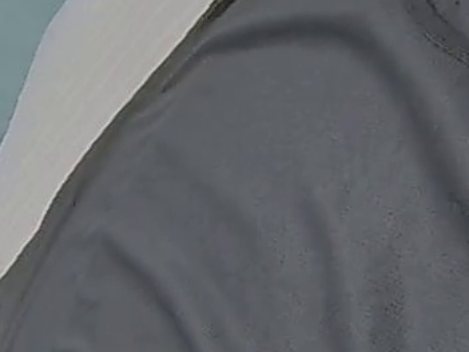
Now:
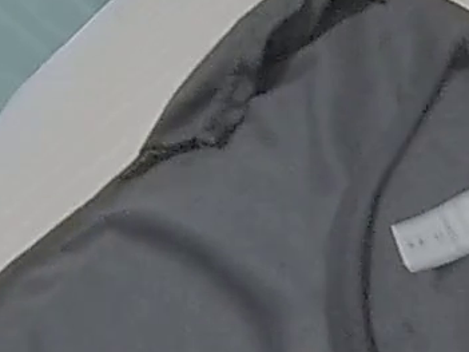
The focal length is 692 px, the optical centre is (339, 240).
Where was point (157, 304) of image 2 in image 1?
[268, 73]
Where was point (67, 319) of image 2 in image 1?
[189, 121]
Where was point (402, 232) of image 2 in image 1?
out of view
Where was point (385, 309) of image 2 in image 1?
out of view
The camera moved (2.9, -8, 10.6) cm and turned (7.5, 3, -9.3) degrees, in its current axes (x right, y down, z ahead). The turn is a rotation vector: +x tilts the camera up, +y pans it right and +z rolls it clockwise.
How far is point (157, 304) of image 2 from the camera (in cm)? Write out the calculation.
Same point in image 1: (268, 73)
Lens distortion: small
Corrected for the turn = (268, 73) rotated by (-7.5, -3, 9.3) degrees = (254, 153)
Disparity in y = 153 - 304 = -151 px
Pixels from centre = 153 - 240 = -87 px
Depth = (focal length * move down - pixels from centre * move ahead) / disparity = (692 * (-8) - (-87) * 10.6) / (-151) = (-5536 - (-922.2)) / (-151) = -4613.8 / (-151) = 30.6 cm
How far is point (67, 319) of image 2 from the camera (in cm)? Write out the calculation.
Same point in image 1: (189, 121)
Lens distortion: too large to triangulate
Estimated depth ≈ 35.5 cm
